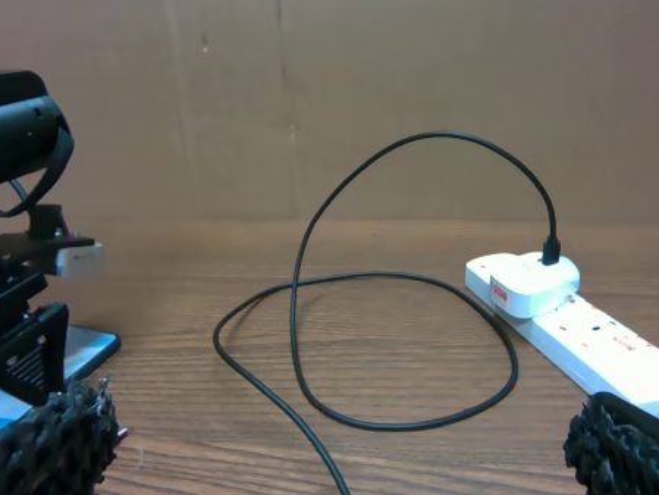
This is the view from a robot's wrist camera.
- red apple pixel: not found
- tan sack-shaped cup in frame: no
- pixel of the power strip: (599, 342)
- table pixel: (350, 469)
